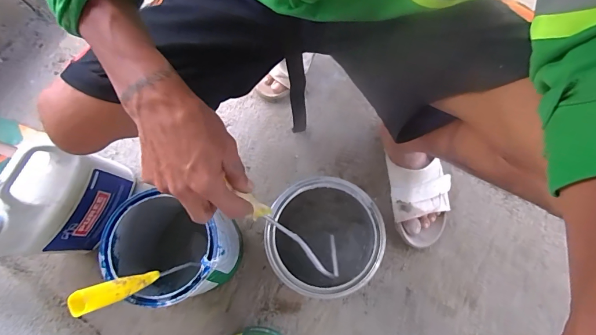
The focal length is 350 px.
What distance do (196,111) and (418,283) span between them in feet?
1.811

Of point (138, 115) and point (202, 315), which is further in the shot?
point (202, 315)

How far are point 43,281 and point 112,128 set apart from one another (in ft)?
1.386

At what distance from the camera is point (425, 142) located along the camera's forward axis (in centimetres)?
52.1

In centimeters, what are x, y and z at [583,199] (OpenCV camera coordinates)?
(14.4, 1.6, 17.4)

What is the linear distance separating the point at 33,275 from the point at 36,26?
556mm

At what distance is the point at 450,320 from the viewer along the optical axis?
643mm

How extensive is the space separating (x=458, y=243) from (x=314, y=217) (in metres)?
0.288

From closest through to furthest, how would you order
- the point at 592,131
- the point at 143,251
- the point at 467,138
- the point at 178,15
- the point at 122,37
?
the point at 592,131 → the point at 122,37 → the point at 467,138 → the point at 178,15 → the point at 143,251

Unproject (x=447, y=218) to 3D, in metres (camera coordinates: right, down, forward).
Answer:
(0.295, 0.101, 0.681)

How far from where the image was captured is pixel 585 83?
0.635 feet

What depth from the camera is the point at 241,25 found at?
471mm

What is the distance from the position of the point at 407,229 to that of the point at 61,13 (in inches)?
23.70

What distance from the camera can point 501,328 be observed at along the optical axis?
0.632m

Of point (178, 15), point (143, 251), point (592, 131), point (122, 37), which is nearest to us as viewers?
point (592, 131)

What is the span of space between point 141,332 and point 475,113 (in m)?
0.663

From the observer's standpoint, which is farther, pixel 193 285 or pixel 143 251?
pixel 143 251

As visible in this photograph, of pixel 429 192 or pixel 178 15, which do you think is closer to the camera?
pixel 178 15

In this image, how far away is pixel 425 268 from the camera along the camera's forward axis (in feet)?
2.172

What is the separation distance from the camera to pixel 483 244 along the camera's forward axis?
2.200ft

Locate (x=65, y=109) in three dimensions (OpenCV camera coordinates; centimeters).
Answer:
(-29.0, -7.3, 43.2)

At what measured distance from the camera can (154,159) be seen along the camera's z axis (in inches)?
11.62

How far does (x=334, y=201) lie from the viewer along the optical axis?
635 mm
